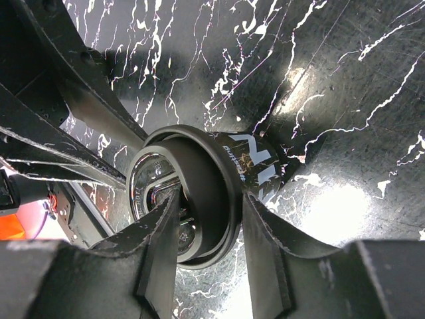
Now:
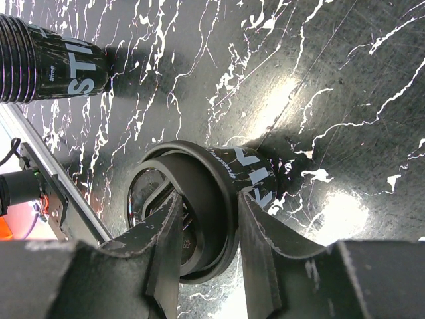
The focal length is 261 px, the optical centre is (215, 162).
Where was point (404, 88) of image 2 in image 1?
[392, 95]
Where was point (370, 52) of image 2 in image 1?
[360, 58]
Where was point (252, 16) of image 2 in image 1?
[245, 21]
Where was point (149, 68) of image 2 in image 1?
[147, 72]
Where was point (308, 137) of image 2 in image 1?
[300, 142]
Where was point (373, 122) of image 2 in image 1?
[363, 128]
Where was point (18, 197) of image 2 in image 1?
[28, 196]
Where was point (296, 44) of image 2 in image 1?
[288, 50]
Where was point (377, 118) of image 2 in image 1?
[367, 124]
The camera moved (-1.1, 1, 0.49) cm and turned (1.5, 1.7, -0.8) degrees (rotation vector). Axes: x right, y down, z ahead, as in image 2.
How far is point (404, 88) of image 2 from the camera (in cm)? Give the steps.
In image 1: (392, 95)
Lens distortion: small
Without the rotation = (392, 95) rotated by (-1.5, -1.7, 0.8) degrees = (381, 106)
Disparity in x = 381 − 404 = -23 px
Pixels from centre = 381 − 215 = 166 px
Depth = (focal length × move right − pixels from centre × move ahead) ÷ disparity = (261 × (-1.1) − 166 × 0.49) ÷ (-23) = (-287.1 − 81.34) ÷ (-23) = -368.44 ÷ (-23) = 16.0 cm
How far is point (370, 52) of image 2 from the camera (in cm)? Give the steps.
In image 1: (360, 58)
Lens distortion: small
Without the rotation = (360, 58) rotated by (-1.5, -1.7, 0.8) degrees = (350, 69)
Disparity in x = 350 − 370 = -20 px
Pixels from centre = 350 − 215 = 135 px
Depth = (focal length × move right − pixels from centre × move ahead) ÷ disparity = (261 × (-1.1) − 135 × 0.49) ÷ (-20) = (-287.1 − 66.15) ÷ (-20) = -353.25 ÷ (-20) = 17.7 cm
